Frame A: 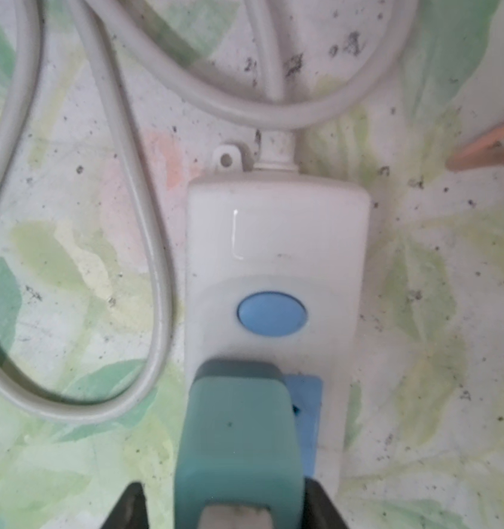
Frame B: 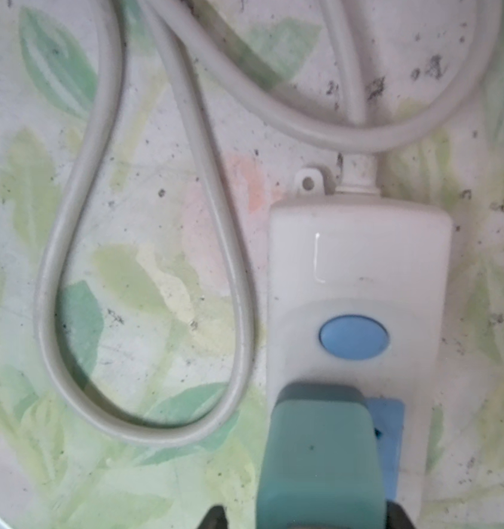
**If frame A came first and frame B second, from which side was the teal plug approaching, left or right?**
Left

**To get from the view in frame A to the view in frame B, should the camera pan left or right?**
Left

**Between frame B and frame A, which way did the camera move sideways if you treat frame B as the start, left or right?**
Right

